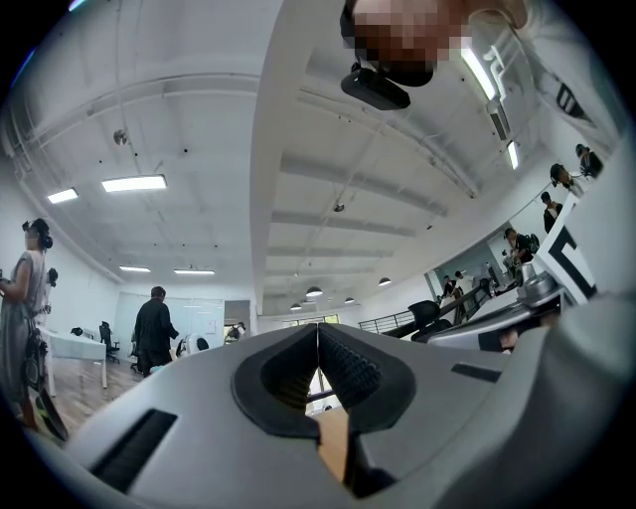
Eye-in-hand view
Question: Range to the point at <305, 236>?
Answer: 4.57 metres

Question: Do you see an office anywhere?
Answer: yep

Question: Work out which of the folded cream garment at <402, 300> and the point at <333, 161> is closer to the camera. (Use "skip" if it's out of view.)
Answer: skip

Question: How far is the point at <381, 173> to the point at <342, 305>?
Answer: 6.62 metres

